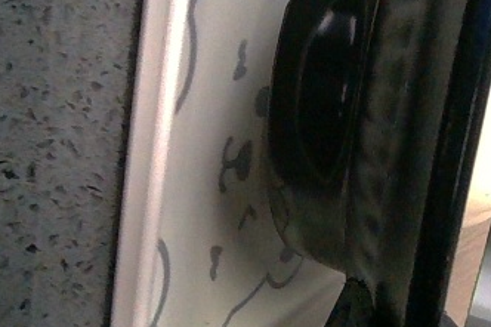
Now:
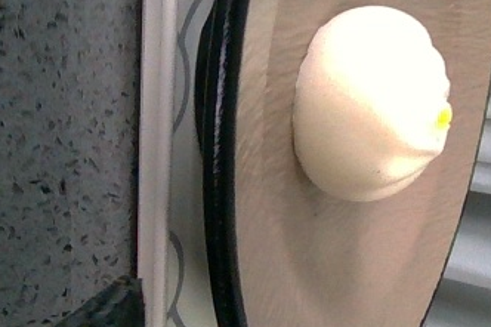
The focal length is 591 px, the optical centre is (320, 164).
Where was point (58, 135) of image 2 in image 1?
[31, 106]
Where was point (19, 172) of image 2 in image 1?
out of view
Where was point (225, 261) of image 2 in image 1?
moved
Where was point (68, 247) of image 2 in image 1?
[32, 248]
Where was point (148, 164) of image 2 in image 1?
[139, 154]
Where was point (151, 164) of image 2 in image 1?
[143, 154]
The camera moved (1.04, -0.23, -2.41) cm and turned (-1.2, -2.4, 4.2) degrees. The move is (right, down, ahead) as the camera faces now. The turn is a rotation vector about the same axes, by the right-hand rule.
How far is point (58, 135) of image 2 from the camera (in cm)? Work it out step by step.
Same point in image 1: (31, 106)
Lens distortion: small
With the camera's turn undone = (31, 106) rotated by (1.2, 2.4, -4.2) degrees = (57, 115)
Disparity in y = 115 - 135 = -20 px
Pixels from centre = 115 - 164 = -49 px
Depth = (focal length * move down - pixels from centre * move ahead) / disparity = (591 * (-0.23) - (-49) * (-2.41)) / (-20) = (-135.93 - 118.09) / (-20) = -254.02 / (-20) = 12.7 cm
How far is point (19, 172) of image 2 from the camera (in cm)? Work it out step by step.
Same point in image 1: out of view, so can't triangulate
Depth by eye: about 11.8 cm
